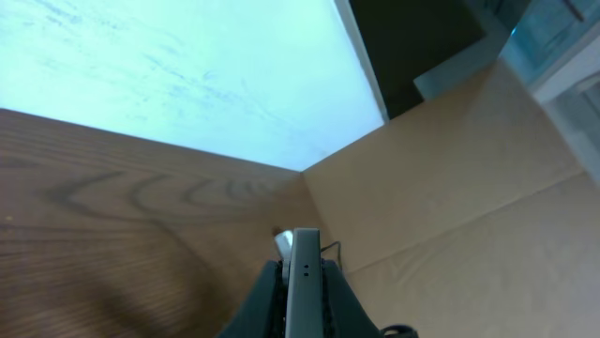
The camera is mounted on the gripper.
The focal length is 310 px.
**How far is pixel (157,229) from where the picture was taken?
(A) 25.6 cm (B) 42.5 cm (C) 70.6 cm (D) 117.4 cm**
(B)

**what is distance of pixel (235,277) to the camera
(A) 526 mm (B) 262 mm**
(A)

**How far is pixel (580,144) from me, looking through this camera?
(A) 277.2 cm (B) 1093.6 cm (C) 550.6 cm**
(A)

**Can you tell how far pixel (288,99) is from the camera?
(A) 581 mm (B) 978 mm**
(A)

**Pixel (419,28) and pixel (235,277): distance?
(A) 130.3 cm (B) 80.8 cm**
(B)

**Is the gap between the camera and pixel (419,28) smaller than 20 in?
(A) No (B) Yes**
(A)

